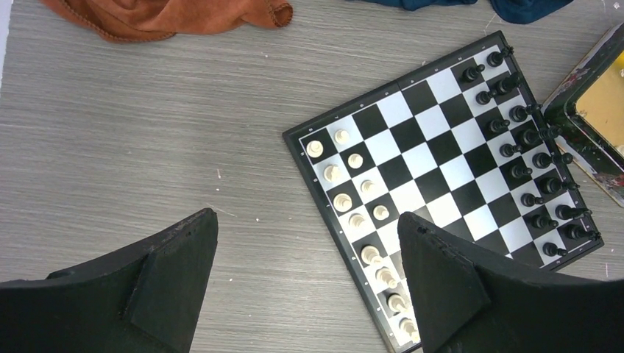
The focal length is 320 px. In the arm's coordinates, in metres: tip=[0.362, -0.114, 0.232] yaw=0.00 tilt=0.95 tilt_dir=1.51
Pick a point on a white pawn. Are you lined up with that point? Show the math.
White pawn: at (384, 276)
Where the gripper would land, going straight down: (292, 208)
Error right in the picture ≈ 0.098 m
Error up in the picture ≈ -0.072 m
Picture right, in the arm's axes = (cos(yaw), sin(yaw)) = (cos(0.00), sin(0.00)) = (1.000, 0.000)
Picture up, in the arm's axes = (-sin(yaw), cos(yaw)) = (0.000, 1.000)
Move = error right * picture right + error up * picture up = 0.098 * (1.000, 0.000) + (-0.072) * (0.000, 1.000) = (0.098, -0.072) m
New position = tip + move = (0.362, -0.114) + (0.098, -0.072) = (0.460, -0.186) m
Length of the move = sqrt(0.098^2 + (-0.072)^2) = 0.122 m
Lined up (within 0.02 m)? 0.122 >= 0.02, so no
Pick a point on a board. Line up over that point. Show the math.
Board: at (436, 168)
Where the gripper would land, going straight down: (292, 208)
Error right in the picture ≈ 0.161 m
Error up in the picture ≈ 0.045 m
Picture right, in the arm's axes = (cos(yaw), sin(yaw)) = (cos(0.00), sin(0.00)) = (1.000, 0.000)
Picture up, in the arm's axes = (-sin(yaw), cos(yaw)) = (0.000, 1.000)
Move = error right * picture right + error up * picture up = 0.161 * (1.000, 0.000) + 0.045 * (0.000, 1.000) = (0.161, 0.045) m
New position = tip + move = (0.362, -0.114) + (0.161, 0.045) = (0.523, -0.069) m
Length of the move = sqrt(0.161^2 + 0.045^2) = 0.167 m
Lined up before moving (within 0.02 m)? 0.167 >= 0.02, so no
